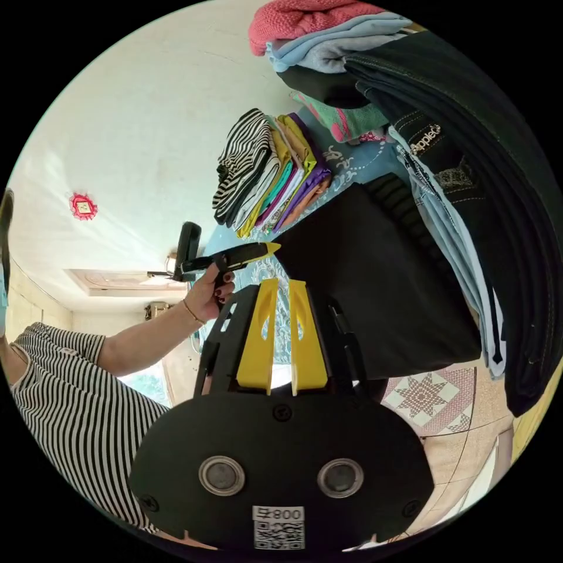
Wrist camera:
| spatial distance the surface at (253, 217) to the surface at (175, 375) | 462.6 cm |
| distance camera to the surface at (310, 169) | 40.4 cm |
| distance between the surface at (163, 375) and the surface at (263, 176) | 477.1 cm |
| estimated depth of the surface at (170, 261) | 172.7 cm |
